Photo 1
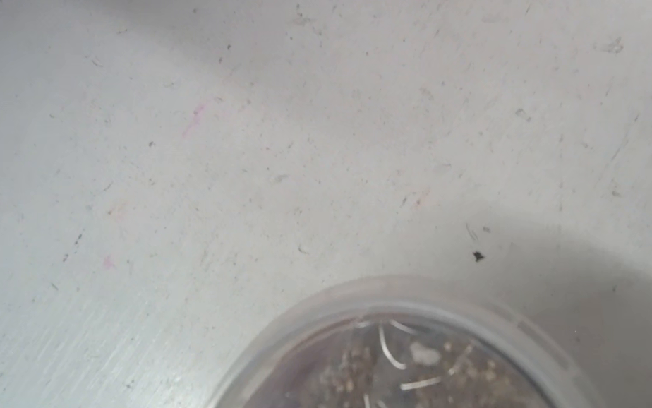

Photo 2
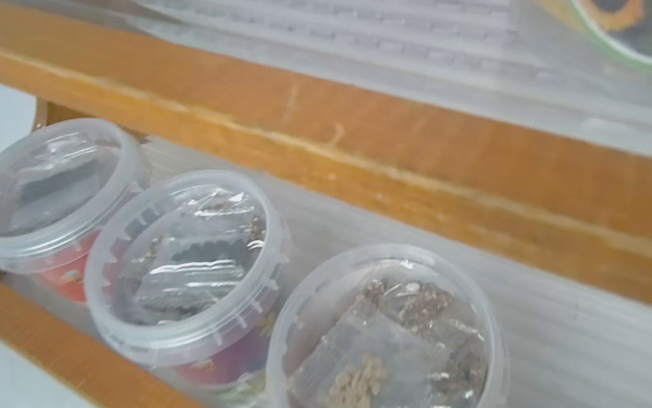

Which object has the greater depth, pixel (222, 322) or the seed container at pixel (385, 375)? Pixel (222, 322)
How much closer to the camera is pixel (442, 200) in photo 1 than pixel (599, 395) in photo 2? 1 inch
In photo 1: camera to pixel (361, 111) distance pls 6 inches
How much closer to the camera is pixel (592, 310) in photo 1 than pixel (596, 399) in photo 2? 2 inches
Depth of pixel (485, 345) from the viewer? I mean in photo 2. 5 inches
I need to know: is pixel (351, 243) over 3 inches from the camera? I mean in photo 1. Yes
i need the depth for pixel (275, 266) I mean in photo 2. 6 inches
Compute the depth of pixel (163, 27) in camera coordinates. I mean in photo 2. 4 inches
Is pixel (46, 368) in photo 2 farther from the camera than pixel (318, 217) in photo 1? Yes
